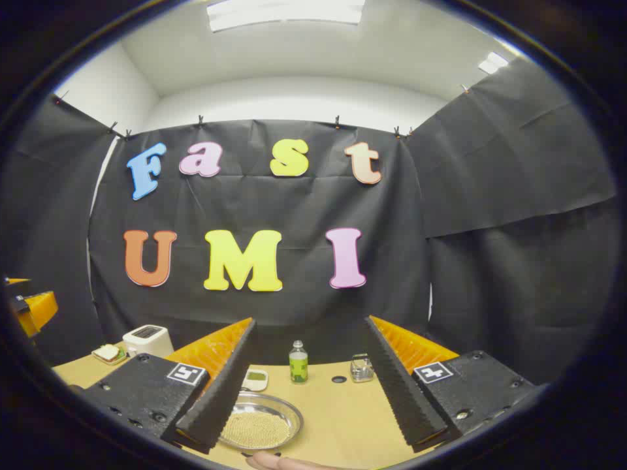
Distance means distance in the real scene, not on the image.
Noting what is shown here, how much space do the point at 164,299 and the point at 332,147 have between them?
4.056 feet

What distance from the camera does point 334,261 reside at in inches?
37.01

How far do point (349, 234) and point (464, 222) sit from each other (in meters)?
0.54

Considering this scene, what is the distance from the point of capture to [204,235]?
2.879 ft

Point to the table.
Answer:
[344, 405]

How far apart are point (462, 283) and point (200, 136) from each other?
62.92 inches

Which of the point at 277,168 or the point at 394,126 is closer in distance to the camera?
the point at 277,168

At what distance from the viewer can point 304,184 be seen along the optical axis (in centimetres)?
99.8

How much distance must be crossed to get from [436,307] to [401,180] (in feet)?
2.56

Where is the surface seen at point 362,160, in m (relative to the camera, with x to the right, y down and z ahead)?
(0.269, -0.460, 1.048)

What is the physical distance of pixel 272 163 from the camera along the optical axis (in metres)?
1.00

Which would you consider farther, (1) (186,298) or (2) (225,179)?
(2) (225,179)

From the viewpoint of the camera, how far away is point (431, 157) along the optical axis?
0.91 m

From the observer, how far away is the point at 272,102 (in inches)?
51.37

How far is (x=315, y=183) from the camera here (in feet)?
3.31

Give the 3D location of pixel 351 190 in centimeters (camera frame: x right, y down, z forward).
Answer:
(18.9, -25.4, 101.4)

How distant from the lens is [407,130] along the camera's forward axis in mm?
1255
